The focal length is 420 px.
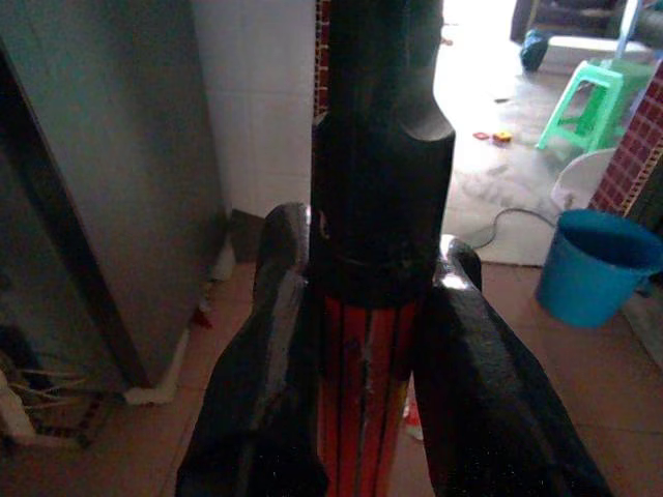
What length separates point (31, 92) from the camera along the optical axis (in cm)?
51.0

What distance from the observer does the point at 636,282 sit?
3.329 ft

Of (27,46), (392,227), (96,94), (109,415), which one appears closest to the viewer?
(392,227)

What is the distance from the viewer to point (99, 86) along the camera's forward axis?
0.634 m

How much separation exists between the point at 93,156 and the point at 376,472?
26.50 inches

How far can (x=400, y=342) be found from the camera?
79 millimetres

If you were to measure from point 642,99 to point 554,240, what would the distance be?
522 millimetres

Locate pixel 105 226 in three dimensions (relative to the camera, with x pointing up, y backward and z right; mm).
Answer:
(33, -672, -366)

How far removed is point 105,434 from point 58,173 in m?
0.584

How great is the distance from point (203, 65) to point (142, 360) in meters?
0.737

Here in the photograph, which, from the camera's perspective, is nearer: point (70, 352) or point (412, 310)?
point (412, 310)

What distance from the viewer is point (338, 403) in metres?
0.089

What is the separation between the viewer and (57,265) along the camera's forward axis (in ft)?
2.063

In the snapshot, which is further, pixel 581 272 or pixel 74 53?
pixel 581 272

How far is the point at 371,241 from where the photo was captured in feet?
0.217

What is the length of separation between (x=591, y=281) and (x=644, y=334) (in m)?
0.275

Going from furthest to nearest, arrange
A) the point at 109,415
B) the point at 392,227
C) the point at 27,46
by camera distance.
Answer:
the point at 109,415
the point at 27,46
the point at 392,227

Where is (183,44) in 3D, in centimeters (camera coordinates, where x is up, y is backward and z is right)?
(44.3, -91.7, -32.9)

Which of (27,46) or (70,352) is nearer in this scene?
(27,46)

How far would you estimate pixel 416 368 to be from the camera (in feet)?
0.273

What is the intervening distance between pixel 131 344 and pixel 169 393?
8.13 inches

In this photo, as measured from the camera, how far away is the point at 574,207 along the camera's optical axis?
157.9 cm

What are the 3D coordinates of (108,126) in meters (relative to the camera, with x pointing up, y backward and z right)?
(0.189, -0.661, -0.356)
